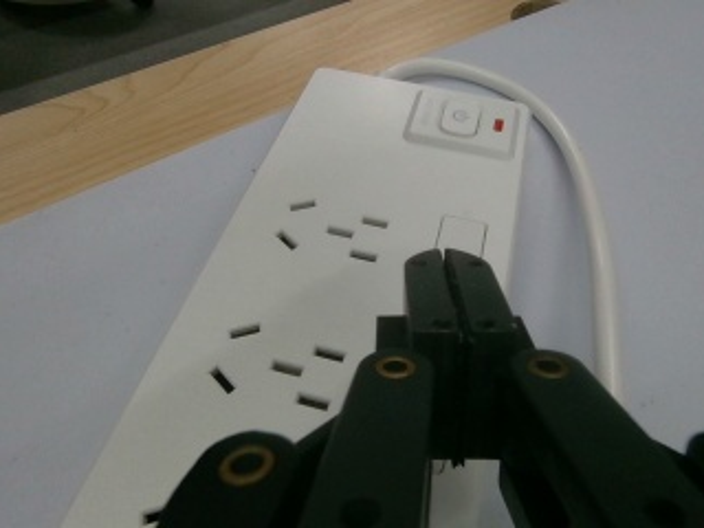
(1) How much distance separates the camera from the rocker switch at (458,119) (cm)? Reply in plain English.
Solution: Relative to the camera, the rocker switch at (458,119) sits at a depth of 16.6 centimetres.
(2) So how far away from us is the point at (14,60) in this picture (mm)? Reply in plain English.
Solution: The distance from the camera to the point at (14,60) is 1349 millimetres.
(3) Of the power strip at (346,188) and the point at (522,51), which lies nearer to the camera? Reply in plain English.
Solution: Out of the power strip at (346,188) and the point at (522,51), closest to the camera is the power strip at (346,188).
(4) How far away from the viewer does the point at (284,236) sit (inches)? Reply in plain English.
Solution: In camera coordinates, the point at (284,236) has a depth of 5.7 inches.
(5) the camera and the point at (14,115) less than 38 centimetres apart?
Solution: yes
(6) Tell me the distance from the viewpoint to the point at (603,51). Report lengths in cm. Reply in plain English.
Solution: Seen from the camera, the point at (603,51) lies at a depth of 23.2 centimetres.
